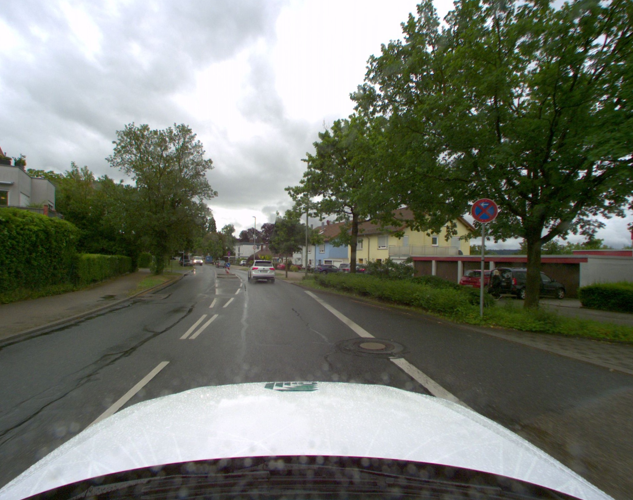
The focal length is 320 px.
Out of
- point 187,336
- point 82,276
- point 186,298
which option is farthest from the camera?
point 82,276

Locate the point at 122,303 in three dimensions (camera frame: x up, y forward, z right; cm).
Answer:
(-201, 1148, -739)

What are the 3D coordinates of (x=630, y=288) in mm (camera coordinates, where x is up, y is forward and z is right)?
(-1524, 13970, 12343)

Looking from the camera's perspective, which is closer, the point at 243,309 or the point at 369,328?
the point at 369,328

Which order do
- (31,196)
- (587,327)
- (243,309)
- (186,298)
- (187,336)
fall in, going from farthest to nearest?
(31,196) > (186,298) > (243,309) > (587,327) > (187,336)

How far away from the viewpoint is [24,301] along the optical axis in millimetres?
10244

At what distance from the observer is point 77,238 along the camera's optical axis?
545 inches

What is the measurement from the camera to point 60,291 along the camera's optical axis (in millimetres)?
12368

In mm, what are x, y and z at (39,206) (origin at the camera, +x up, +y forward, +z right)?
(3335, 22845, -21298)

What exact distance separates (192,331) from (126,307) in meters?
5.19

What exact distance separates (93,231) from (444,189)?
3369cm

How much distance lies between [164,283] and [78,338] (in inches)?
657

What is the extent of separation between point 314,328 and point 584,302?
14398 millimetres

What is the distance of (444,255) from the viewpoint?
92.7ft

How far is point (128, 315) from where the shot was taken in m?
8.70

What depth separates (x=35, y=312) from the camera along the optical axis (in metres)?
8.54

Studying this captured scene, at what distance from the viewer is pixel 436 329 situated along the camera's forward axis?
725 cm

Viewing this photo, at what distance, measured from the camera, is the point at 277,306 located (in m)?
10.6

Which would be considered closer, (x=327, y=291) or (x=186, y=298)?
(x=186, y=298)

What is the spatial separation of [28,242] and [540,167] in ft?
53.8

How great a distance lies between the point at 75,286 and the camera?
45.3 feet

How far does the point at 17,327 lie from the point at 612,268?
89.5 ft
